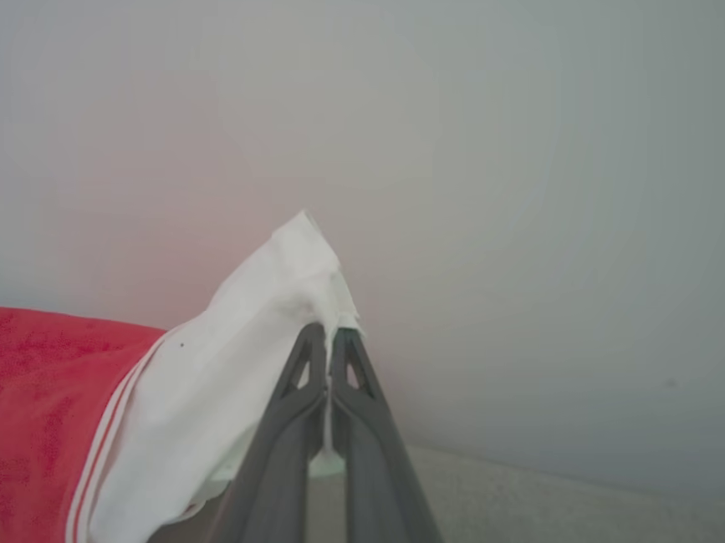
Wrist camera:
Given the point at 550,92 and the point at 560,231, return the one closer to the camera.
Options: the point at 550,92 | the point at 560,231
the point at 550,92

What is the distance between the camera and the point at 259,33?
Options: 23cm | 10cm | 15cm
23cm

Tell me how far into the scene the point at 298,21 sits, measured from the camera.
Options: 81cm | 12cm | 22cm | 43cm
22cm

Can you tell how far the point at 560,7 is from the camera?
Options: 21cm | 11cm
21cm

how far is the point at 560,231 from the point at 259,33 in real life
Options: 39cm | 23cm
23cm

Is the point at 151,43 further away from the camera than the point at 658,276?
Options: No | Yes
No

